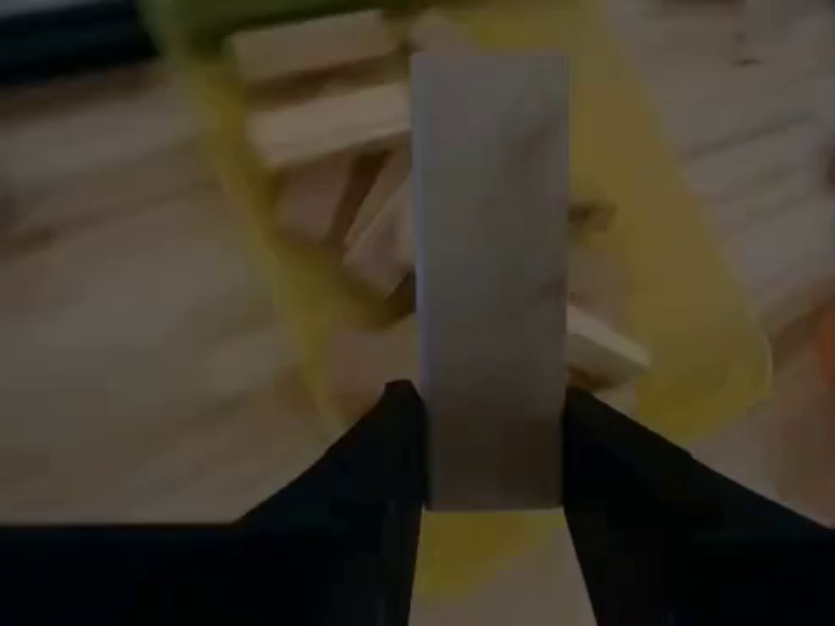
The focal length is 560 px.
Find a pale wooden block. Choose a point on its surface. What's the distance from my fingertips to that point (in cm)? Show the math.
Where the fingertips would meet: pixel (496, 416), depth ≈ 11.0 cm
Pale wooden block: pixel (338, 40), depth ≈ 26.5 cm
Ahead = object depth - fingertip depth = 26.5 - 11.0 = 15.5 cm
Right of the fingertips ≈ -6.0 cm
Down from the fingertips ≈ -15.0 cm
Straight-line distance = √(ahead² + right² + down²) = √(15.5² + (-6.0)² + (-15.0)²) = 22.4 cm
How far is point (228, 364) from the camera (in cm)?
23.9
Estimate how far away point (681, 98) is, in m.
0.353
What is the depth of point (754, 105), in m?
0.372
